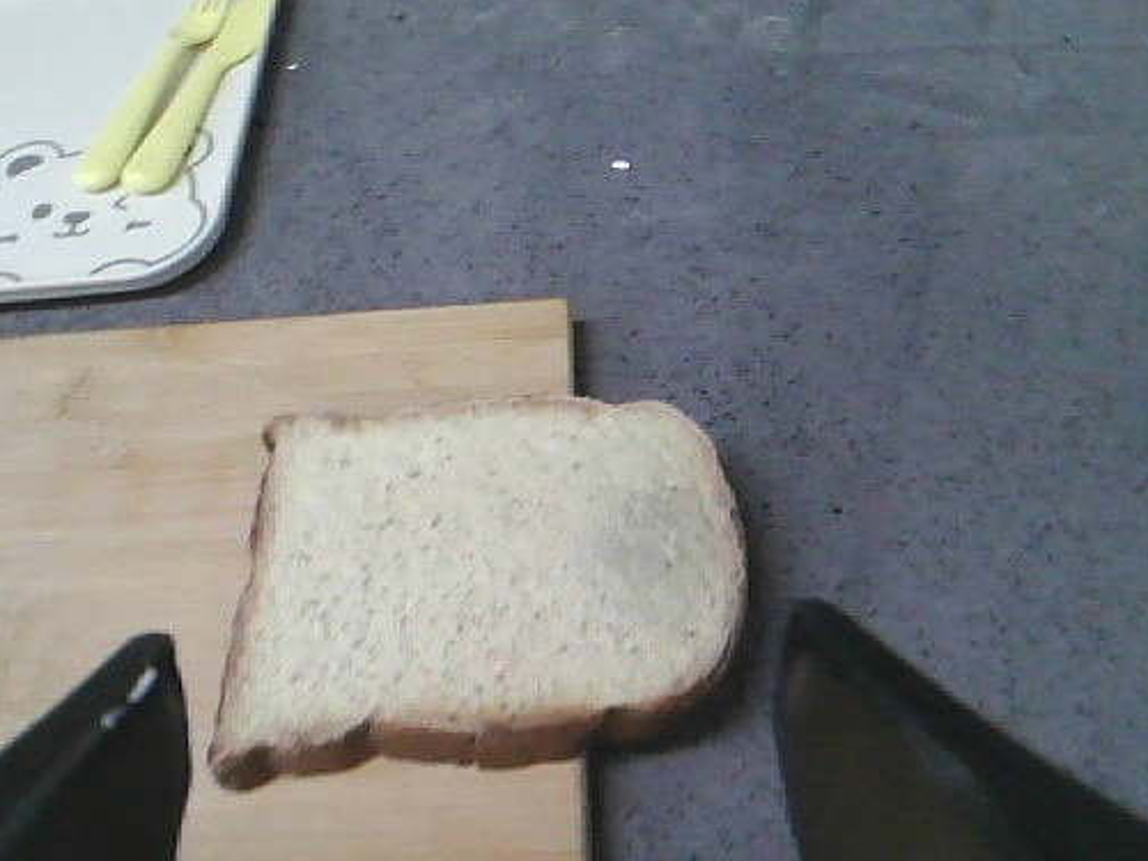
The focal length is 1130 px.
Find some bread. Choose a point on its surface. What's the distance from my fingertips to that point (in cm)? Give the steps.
Where the fingertips would meet: pixel (497, 703), depth ≈ 11.7 cm
Bread: pixel (492, 582), depth ≈ 30.5 cm
Forward = object depth − fingertip depth = 30.5 − 11.7 = 18.8 cm
Right of the fingertips ≈ 0.4 cm
Down from the fingertips ≈ 1.9 cm
Straight-line distance = √(forward² + right² + down²) = √(18.8² + 0.4² + 1.9²) = 18.9 cm
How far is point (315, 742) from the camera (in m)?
0.283
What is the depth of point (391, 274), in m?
0.438
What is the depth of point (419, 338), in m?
0.391
